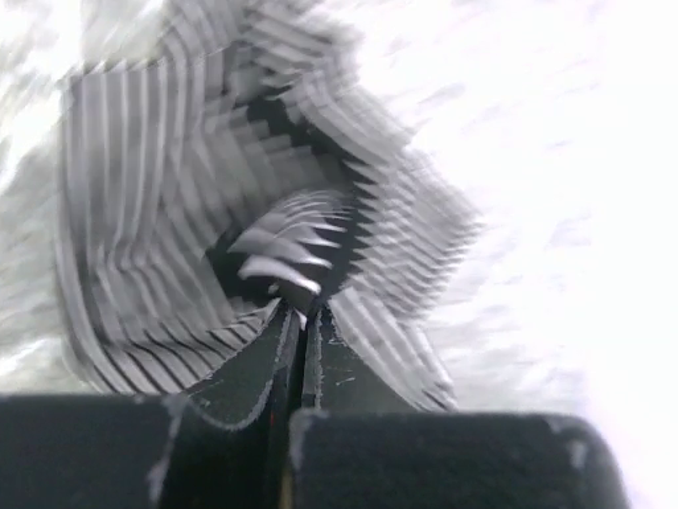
From the camera's viewpoint, the closer of point (x=613, y=409) and point (x=136, y=27) is point (x=136, y=27).
The segment joining point (x=613, y=409) and point (x=304, y=159) has a length of 0.576 meters.
The distance of point (x=140, y=58) from point (x=350, y=283) is about 0.214 meters.
From the lens, point (x=558, y=143) is about 0.588 meters away.
The Euclidean distance from point (x=558, y=143) to point (x=467, y=241) measures 0.194 meters.
Measured from the camera, point (x=140, y=58) is 0.281 meters away.
The camera is separated from point (x=467, y=241) by 0.496 meters.
From where the picture was taken, point (x=350, y=283) is about 0.402 meters away.
